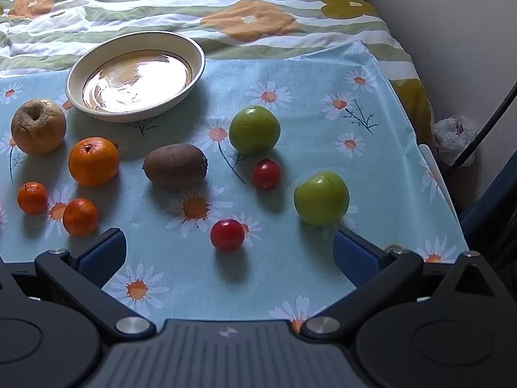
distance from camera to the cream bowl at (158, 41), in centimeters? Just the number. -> 48.8
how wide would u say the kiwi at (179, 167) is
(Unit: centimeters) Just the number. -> 4.6
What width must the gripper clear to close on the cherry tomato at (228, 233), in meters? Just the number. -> 0.031
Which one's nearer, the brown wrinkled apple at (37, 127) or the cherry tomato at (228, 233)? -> cherry tomato
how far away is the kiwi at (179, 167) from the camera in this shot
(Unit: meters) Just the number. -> 0.322
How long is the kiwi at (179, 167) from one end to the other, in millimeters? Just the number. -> 67
